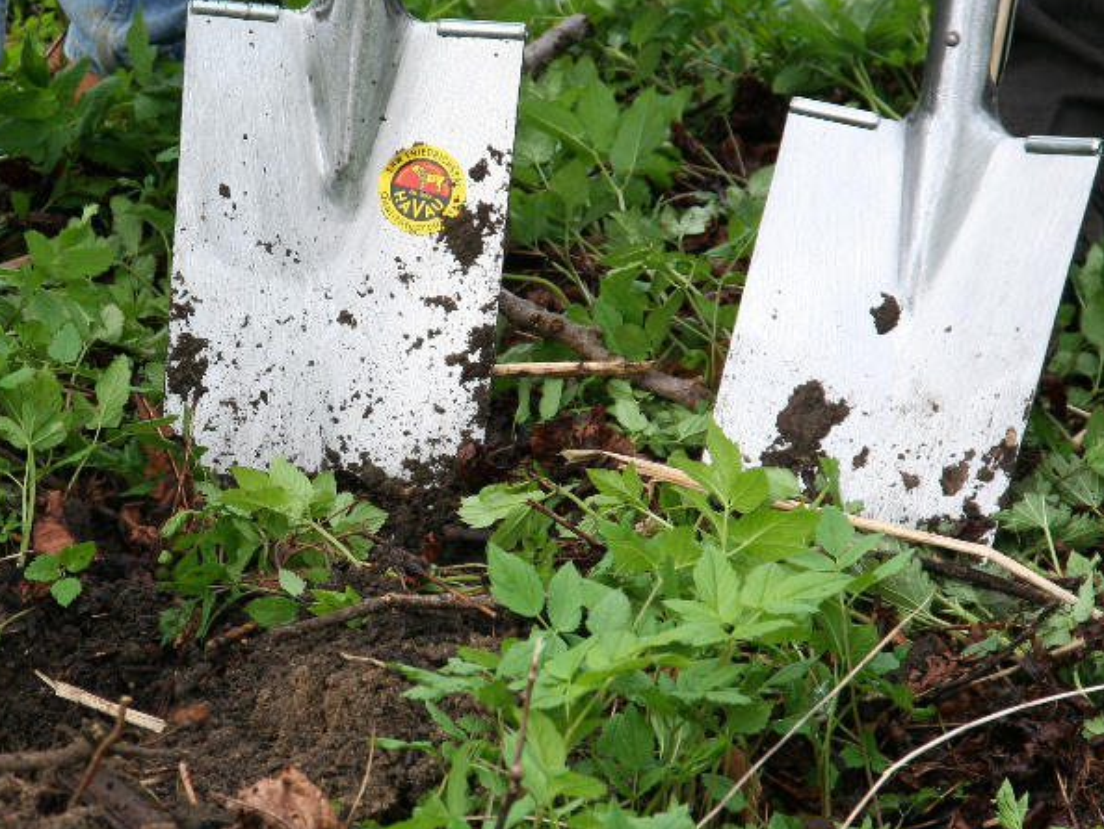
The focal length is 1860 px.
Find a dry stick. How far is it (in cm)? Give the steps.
Location: (855, 521)
Edge pixels: (565, 450), (1075, 599)
Size in pixels = sqrt((1075 - 565)^2 + (599 - 450)^2) = 531 px
True size: about 31.6 cm
Depth = focal length * true size / size in pixels = 1860 * 31.6 / 531 = 110.7 cm
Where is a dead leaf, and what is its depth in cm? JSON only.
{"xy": [285, 828], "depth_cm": 89.0}
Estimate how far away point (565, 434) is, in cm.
116.5
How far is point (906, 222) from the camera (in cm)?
114.1
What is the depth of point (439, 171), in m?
1.170
